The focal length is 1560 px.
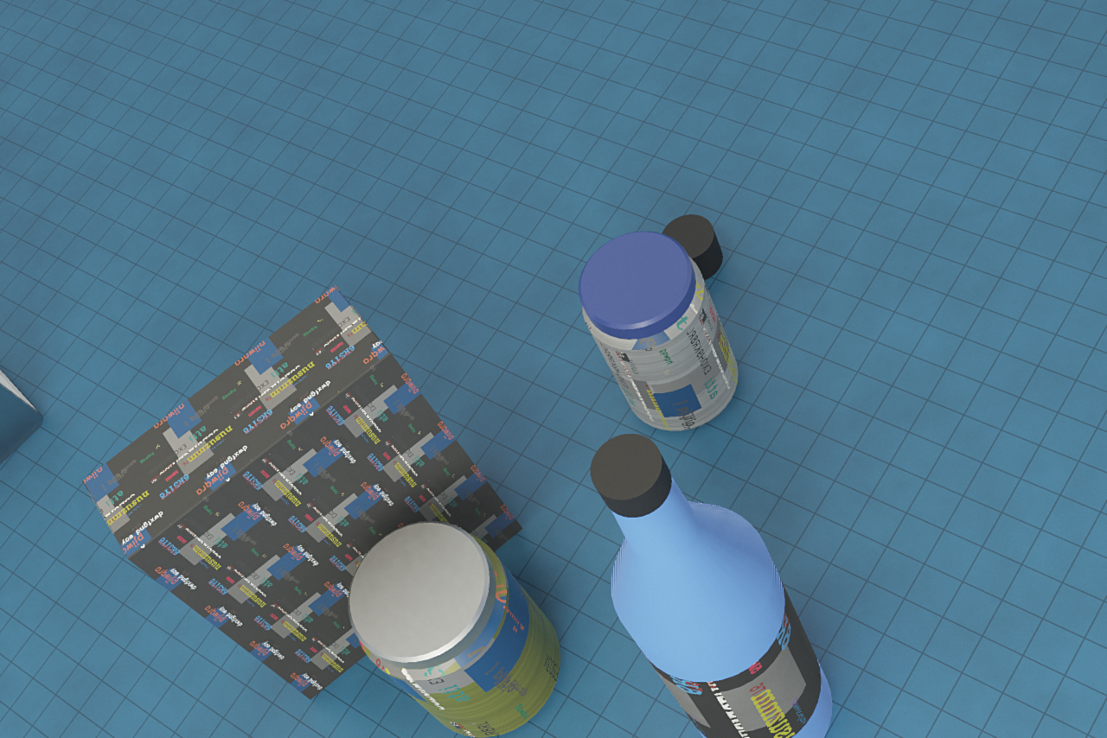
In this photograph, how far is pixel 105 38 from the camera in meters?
1.351

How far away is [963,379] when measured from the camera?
3.091 ft

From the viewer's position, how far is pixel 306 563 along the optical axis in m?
0.874

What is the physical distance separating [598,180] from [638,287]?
9.10 inches

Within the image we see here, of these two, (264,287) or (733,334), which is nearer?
(733,334)

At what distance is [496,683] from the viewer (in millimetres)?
859

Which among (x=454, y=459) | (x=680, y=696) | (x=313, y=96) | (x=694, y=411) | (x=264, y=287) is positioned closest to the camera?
(x=680, y=696)

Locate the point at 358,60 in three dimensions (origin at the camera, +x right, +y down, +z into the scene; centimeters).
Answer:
(-15.5, -24.5, 124.2)

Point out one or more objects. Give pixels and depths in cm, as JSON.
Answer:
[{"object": "bottle", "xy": [707, 604], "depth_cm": 69.0}, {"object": "jar", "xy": [658, 330], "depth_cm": 88.6}]

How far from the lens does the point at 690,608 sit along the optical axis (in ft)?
2.262

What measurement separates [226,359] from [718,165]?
0.377 meters

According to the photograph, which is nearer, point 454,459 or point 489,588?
point 489,588

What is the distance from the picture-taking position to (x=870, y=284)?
0.995m

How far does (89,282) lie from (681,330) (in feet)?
1.758

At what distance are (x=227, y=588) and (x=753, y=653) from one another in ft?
0.974

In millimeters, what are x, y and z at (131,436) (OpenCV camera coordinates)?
(-302, 48, 1116)

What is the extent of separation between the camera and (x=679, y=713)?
890 millimetres

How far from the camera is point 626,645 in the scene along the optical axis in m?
0.921
